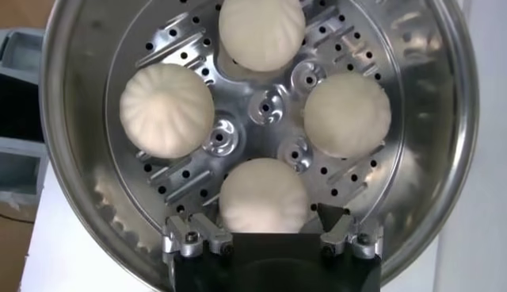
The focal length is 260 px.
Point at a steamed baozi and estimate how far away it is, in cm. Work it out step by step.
Pixel: (263, 195)
Endpoints: (221, 195), (307, 195)
Size in the image = 307 - 221 = 86 px
Real size ≈ 7.8 cm
Depth = focal length * real size / size in the image = 260 * 7.8 / 86 = 23.6 cm
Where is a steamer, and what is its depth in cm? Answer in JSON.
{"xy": [88, 198], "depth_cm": 16.0}
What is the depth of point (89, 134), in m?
0.193
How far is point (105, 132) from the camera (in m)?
0.219
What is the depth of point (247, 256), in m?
0.143
